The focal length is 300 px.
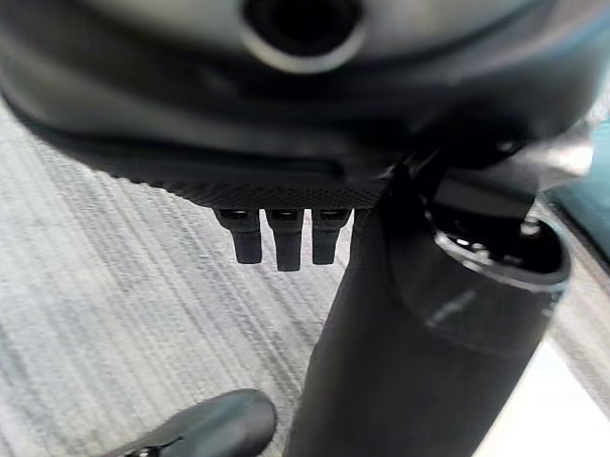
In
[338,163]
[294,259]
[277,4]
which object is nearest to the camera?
[277,4]

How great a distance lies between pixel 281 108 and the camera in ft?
0.188

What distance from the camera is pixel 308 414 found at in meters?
0.101

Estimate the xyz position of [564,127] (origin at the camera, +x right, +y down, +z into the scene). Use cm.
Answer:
(5.2, -2.0, 5.9)

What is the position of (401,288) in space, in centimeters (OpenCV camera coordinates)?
(2.3, 1.4, 7.2)

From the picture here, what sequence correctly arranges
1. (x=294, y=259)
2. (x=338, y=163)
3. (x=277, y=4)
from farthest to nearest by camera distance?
(x=294, y=259) > (x=338, y=163) > (x=277, y=4)

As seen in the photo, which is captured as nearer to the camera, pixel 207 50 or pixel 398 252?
pixel 207 50

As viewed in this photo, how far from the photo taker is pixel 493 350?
2.54 inches

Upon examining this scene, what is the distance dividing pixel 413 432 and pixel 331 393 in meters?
0.025

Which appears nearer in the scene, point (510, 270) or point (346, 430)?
point (510, 270)

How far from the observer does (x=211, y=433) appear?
0.298 metres

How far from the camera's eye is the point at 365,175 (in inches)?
2.85

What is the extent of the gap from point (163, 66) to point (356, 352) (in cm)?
7.9

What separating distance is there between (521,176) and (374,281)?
0.040 metres

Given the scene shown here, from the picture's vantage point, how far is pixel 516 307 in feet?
0.196

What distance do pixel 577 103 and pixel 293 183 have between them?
58 mm

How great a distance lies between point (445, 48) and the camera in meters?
0.050

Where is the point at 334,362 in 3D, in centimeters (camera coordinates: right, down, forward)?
(0.9, 4.1, 9.2)

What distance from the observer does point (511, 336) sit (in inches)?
2.47

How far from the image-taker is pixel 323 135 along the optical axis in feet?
0.202

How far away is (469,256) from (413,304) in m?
0.017

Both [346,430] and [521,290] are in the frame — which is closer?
[521,290]
